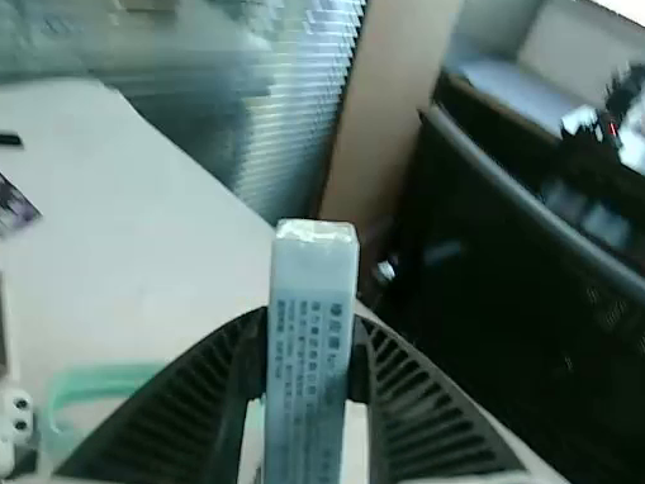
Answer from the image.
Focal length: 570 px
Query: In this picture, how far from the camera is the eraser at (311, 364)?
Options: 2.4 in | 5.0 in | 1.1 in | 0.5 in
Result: 5.0 in
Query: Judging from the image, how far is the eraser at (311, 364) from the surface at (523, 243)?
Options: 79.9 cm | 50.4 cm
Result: 50.4 cm
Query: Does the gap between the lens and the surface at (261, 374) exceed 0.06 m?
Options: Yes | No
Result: Yes
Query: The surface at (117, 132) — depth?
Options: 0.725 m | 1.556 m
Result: 0.725 m
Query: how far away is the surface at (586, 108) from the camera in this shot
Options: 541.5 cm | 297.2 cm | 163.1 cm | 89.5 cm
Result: 163.1 cm
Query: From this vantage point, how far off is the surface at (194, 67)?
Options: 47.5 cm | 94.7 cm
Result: 94.7 cm
